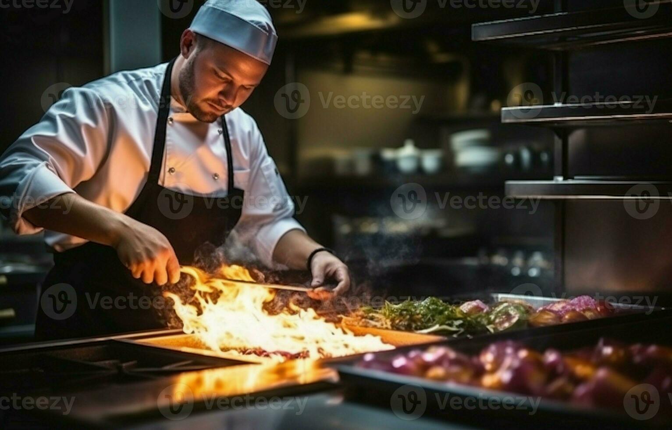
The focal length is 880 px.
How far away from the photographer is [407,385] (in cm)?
175

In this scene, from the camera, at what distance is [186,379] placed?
6.18 ft

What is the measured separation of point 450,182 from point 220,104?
11.8 ft

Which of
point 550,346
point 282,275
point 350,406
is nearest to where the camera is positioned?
point 350,406

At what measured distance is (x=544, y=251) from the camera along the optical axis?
6336 millimetres

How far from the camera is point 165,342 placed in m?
2.72

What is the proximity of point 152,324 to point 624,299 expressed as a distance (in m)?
1.82

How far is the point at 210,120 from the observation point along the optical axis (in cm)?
328

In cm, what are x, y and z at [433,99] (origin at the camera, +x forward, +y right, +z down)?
(720, 80, -95)

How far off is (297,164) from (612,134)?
4136 mm

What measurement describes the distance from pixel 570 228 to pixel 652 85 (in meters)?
0.66

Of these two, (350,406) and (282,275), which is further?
(282,275)

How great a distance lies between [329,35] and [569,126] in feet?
12.5

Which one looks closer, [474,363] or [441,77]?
[474,363]

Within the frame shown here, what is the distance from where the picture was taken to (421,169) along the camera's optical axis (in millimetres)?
6746

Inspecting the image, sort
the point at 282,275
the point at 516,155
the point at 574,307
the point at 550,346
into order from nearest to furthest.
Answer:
the point at 550,346, the point at 574,307, the point at 282,275, the point at 516,155

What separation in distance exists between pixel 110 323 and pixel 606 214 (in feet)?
6.46

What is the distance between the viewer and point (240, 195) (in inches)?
143

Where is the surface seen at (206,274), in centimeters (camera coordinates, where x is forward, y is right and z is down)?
(304, -45, 21)

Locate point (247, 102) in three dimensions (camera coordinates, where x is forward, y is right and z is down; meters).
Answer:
(7.06, -0.71, -0.91)

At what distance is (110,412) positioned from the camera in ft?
5.22

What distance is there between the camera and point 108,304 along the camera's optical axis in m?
3.30

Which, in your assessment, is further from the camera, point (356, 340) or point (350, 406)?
point (356, 340)
